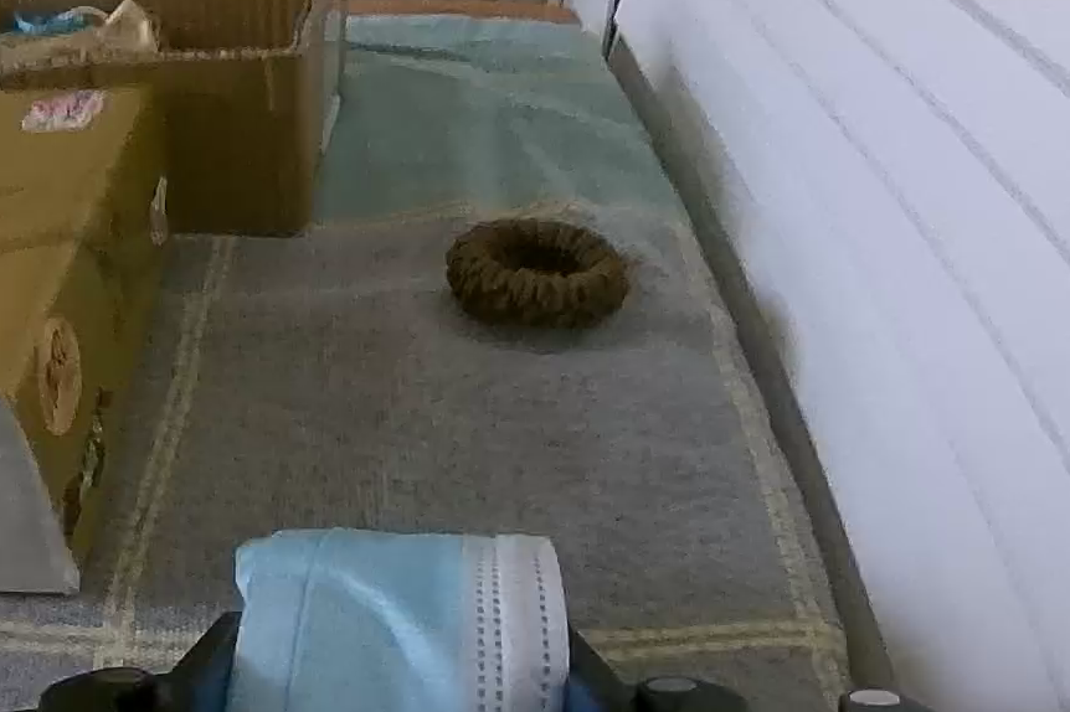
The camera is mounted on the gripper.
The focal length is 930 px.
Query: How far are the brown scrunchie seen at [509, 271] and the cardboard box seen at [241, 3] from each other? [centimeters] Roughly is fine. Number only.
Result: 19
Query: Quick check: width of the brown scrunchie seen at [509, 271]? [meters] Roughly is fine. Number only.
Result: 0.05
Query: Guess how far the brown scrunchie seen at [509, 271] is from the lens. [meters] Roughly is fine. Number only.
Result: 0.24
